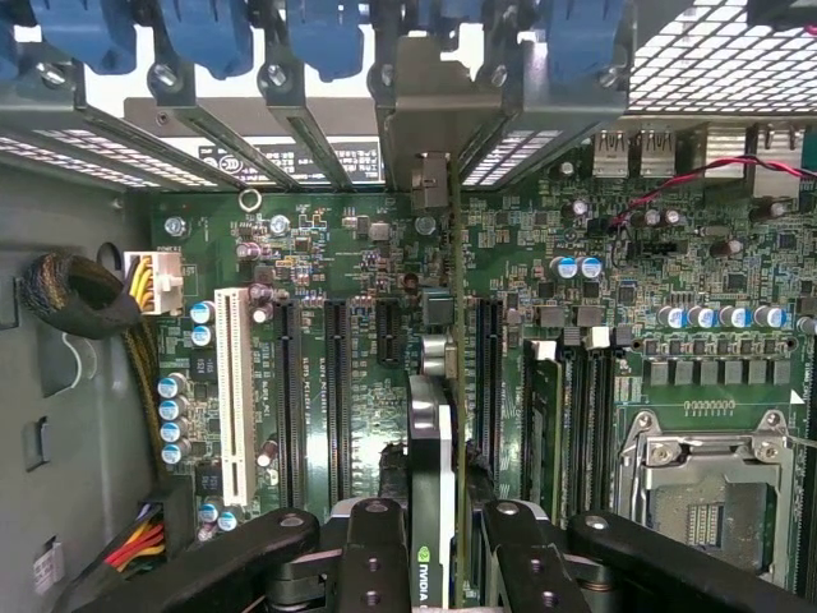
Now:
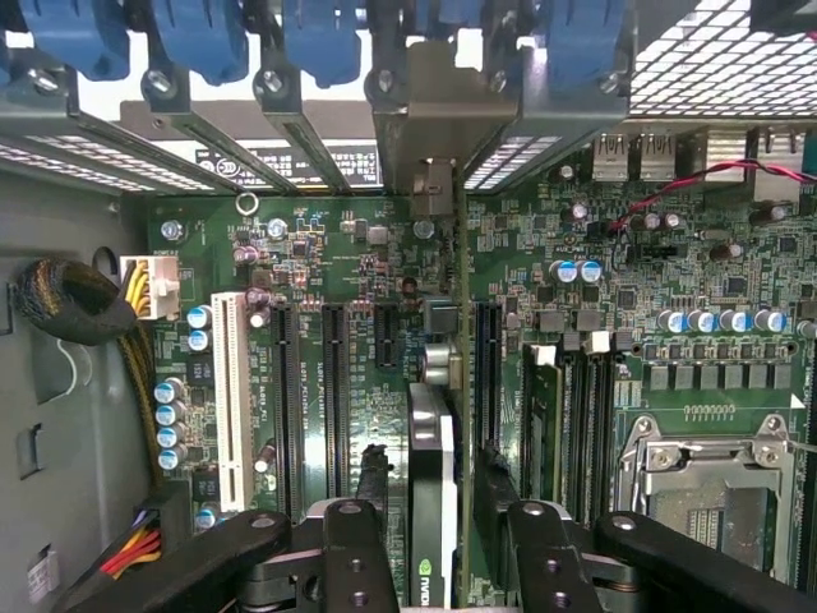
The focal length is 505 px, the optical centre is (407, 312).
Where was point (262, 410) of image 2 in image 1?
[264, 405]
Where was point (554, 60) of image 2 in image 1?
[554, 54]
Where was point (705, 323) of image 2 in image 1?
[705, 319]
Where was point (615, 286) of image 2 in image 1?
[616, 282]
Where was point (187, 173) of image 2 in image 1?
[191, 168]
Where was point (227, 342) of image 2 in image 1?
[230, 338]
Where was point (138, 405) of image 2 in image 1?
[142, 400]
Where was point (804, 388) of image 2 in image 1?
[804, 384]
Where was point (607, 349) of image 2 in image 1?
[607, 344]
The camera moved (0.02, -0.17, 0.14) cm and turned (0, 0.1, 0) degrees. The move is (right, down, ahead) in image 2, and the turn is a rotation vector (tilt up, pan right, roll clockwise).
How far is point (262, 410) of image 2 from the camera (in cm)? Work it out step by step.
Same point in image 1: (264, 405)
Lens distortion: small
Corrected for the turn = (264, 405) rotated by (0, -0.1, 0) degrees = (263, 405)
Parallax in y = 405 - 410 = -5 px, too small to triangulate
Depth by eye ≈ 20.5 cm
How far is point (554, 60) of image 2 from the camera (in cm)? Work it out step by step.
Same point in image 1: (554, 54)
Lens distortion: small
Corrected for the turn = (554, 54) rotated by (0, -0.1, 0) degrees = (553, 54)
Parallax in y = 54 - 60 = -6 px, too small to triangulate
Depth by eye ≈ 8.4 cm
